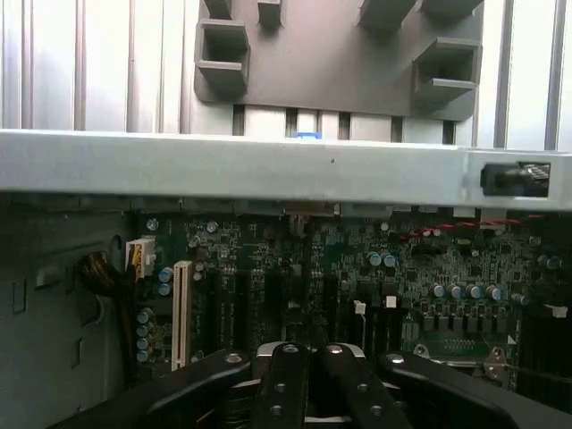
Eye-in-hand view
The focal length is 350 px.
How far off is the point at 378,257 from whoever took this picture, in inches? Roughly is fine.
9 inches or so.

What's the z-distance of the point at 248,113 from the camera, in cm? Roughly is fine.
That's 27 centimeters.

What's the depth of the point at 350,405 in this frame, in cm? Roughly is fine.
The depth is 8 centimeters.

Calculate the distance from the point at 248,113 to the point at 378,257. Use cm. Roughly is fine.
About 14 centimeters apart.

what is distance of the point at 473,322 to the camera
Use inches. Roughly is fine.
10 inches, roughly.

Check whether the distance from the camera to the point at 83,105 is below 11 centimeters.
no

